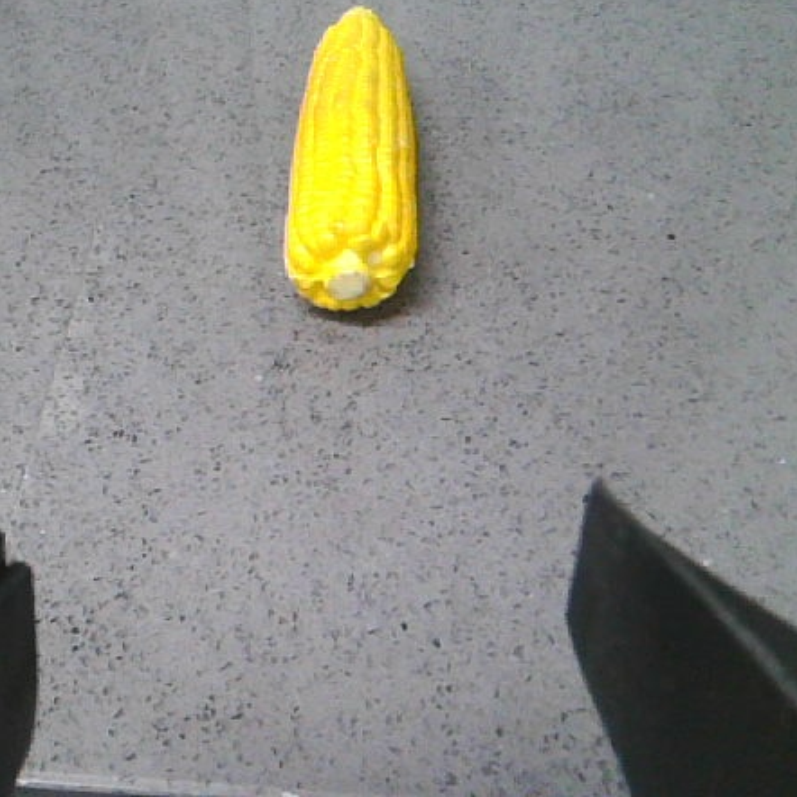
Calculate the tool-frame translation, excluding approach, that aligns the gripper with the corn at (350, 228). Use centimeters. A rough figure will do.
Shift 2 cm to the right and 0 cm up.
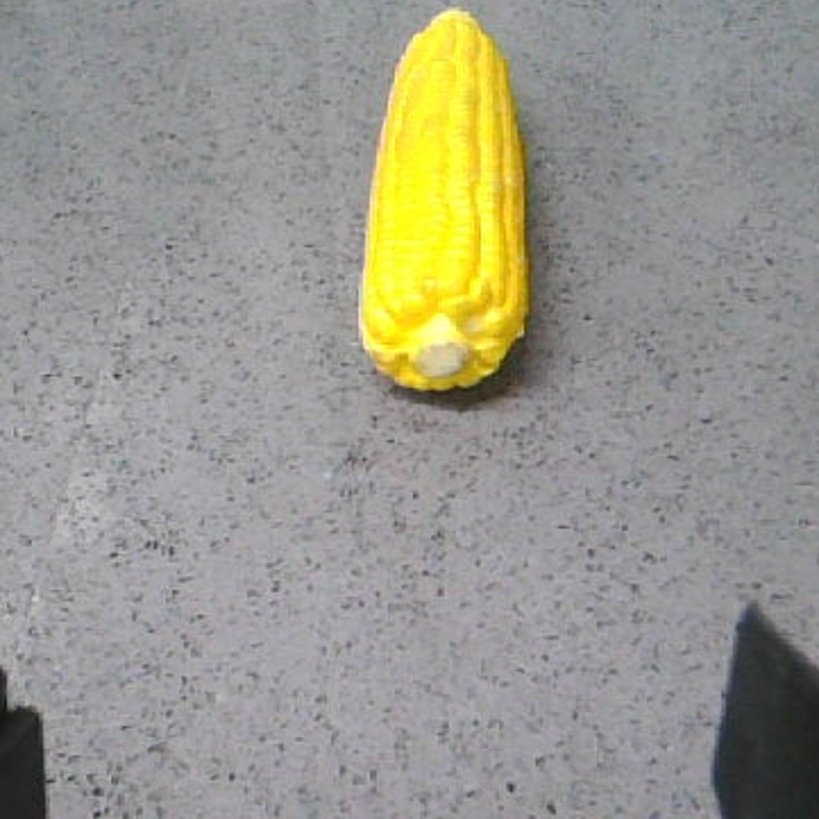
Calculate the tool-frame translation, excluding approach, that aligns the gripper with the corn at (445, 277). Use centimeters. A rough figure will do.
Shift 2 cm to the right and 0 cm up.
